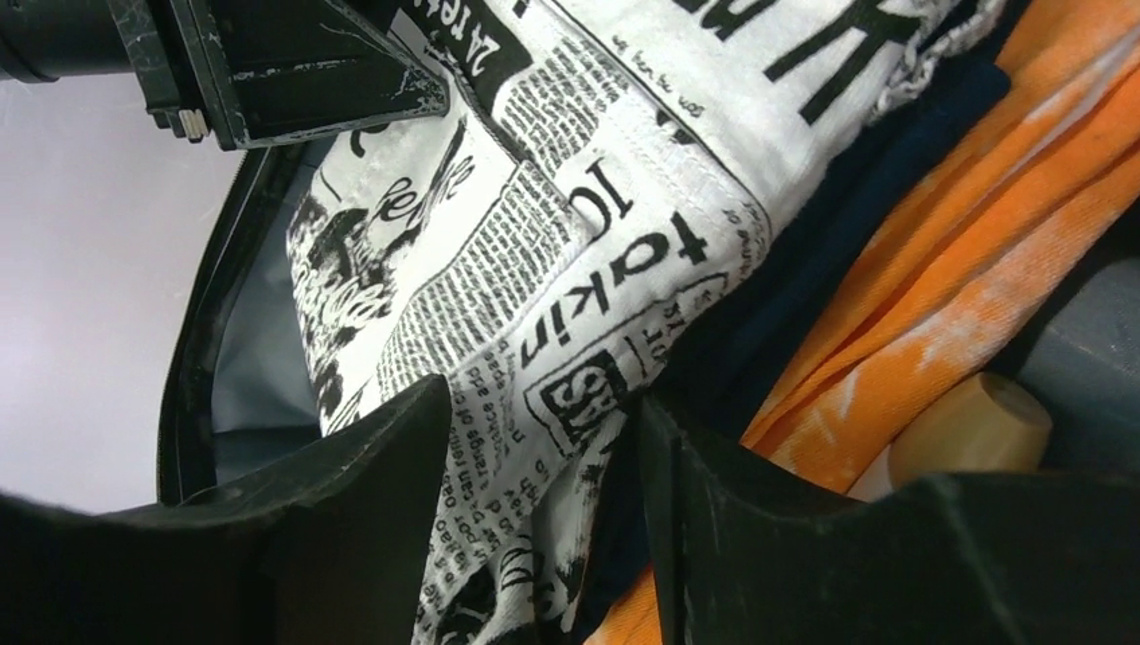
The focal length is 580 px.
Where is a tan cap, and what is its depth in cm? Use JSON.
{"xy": [983, 429], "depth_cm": 11.0}
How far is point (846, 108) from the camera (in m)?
0.114
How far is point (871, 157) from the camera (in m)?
0.124
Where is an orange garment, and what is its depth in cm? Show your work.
Position in the image: (987, 234)
Opposite edges: (905, 199), (1046, 295)
Size in the image = √((1046 − 905)² + (295 − 199)²) = 171 px
Real size ≈ 3.5 cm
Distance from the camera = focal length × real size ÷ size in the image = 580 × 3.5 ÷ 171 = 11.9 cm
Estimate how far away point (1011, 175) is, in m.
0.123
